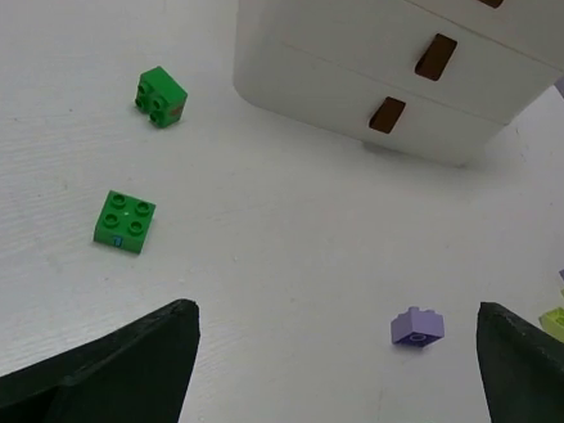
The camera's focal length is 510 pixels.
Q1. In this gripper-camera view, which is farther from the fingertips: the drawer at column 278, row 77 or the dark green brick at column 123, row 221?
A1. The drawer.

Q2. If the drawer at column 278, row 77 were picked up and set down at the green lego at column 161, row 99, which way would it have moved across the image: left or right?
A2. Left.

Q3. To get to the dark green brick at column 123, row 221, what vertical direction in the photo does the green lego at column 161, row 99 need to move in?
A3. Down.

